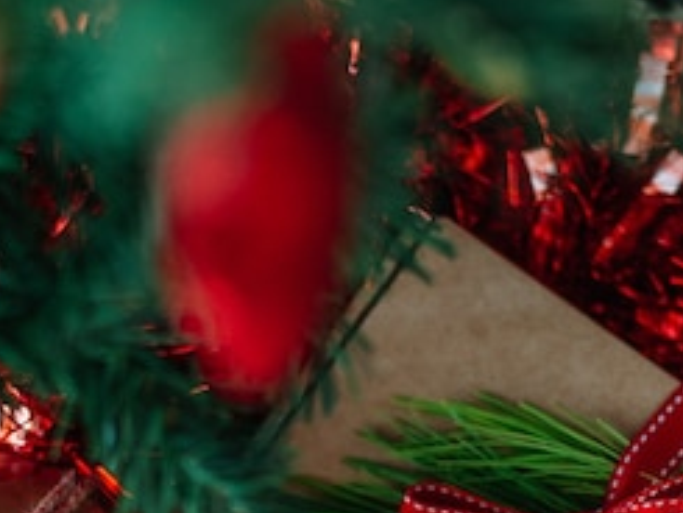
Going by depth from the camera, is the spot at (494, 57) the nearer one relative to the spot at (625, 466)? Yes
The red christmas ornament seen at (257, 216) — depth? I need it in metres. Reply in plain English. The red christmas ornament seen at (257, 216) has a depth from the camera of 0.529 m.
Find the distance between the spot at (188, 157) and the camera. I need it in metres. Reply in plain English. The distance between the lens and the spot at (188, 157) is 0.530 m.
